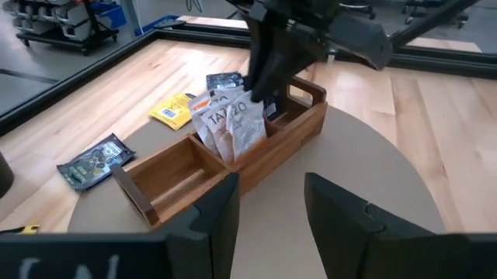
**Question:** Would sliding the dark blue tea packet seen at (x=87, y=170) leftward in the image start closing the horizontal gap to the white packet seen at (x=245, y=127)?
**Answer:** no

**Question:** If I put my fingers on the right side of the dark blue tea packet seen at (x=87, y=170), from the camera's view, are they between the dark blue tea packet seen at (x=87, y=170) and the white packet seen at (x=245, y=127)?
**Answer:** yes

